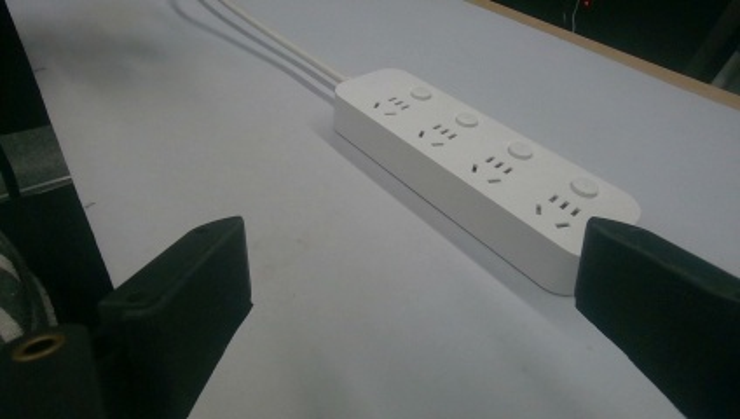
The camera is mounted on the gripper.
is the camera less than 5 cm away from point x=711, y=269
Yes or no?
No
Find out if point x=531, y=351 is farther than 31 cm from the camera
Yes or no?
No
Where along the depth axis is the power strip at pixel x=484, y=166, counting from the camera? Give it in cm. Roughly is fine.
21 cm from the camera.
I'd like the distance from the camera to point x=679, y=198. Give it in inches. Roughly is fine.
Roughly 10 in.
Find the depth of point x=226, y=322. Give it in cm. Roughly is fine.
Looks like 8 cm.
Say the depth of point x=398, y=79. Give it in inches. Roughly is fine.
I'd say 11 in.
